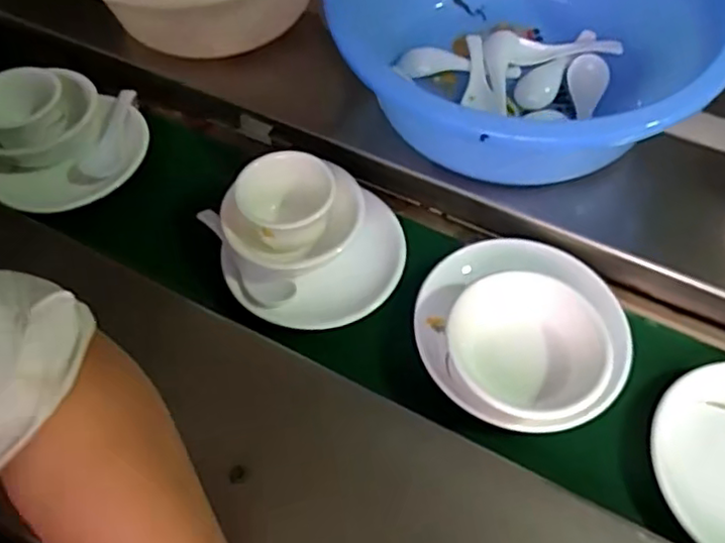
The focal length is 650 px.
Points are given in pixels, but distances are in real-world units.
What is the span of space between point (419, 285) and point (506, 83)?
227 millimetres

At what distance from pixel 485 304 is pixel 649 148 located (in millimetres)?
224

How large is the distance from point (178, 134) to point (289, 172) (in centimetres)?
16.1

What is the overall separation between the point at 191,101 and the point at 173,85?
0.022 m

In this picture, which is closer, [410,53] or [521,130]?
[521,130]

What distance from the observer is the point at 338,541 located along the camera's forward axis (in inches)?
15.65

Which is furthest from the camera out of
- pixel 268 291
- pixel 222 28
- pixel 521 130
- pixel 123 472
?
pixel 222 28

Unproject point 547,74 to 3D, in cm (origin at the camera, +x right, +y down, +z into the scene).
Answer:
(17.3, -18.5, 60.3)

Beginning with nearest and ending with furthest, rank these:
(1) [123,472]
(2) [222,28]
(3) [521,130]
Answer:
1. (1) [123,472]
2. (3) [521,130]
3. (2) [222,28]

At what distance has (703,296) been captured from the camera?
0.516 metres

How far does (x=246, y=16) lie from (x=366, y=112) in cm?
14.1

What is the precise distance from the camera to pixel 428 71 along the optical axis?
0.613 meters

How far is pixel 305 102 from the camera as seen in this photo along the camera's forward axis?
0.593 meters

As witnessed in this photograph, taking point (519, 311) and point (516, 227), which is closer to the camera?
point (519, 311)

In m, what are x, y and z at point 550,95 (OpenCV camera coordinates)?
(0.174, -0.163, 0.594)

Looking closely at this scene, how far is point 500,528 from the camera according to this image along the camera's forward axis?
1.296ft

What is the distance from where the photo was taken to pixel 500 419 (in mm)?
458

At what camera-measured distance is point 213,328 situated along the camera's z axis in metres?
0.477

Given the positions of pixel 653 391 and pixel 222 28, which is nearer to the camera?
pixel 653 391

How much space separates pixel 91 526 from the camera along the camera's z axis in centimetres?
26.6

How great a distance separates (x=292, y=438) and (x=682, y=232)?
1.284 ft

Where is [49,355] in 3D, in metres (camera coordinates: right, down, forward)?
(-0.132, 0.035, 0.280)

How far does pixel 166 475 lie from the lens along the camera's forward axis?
278 millimetres
